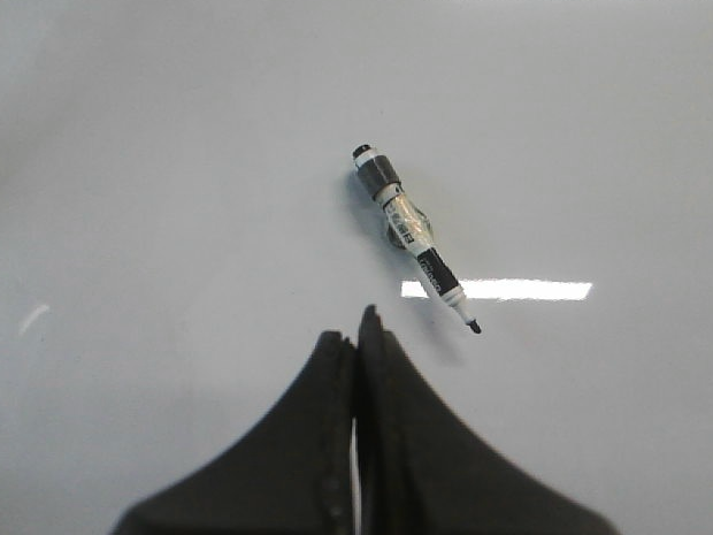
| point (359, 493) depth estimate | 4.9 in |
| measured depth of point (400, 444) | 3.1 in |
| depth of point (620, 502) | 13.8 in |
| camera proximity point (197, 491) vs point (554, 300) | Point (197, 491) |
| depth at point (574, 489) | 13.9 in |
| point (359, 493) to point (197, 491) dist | 2.6 in |
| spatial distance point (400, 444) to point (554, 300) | 12.3 in |
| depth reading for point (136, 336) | 14.3 in |
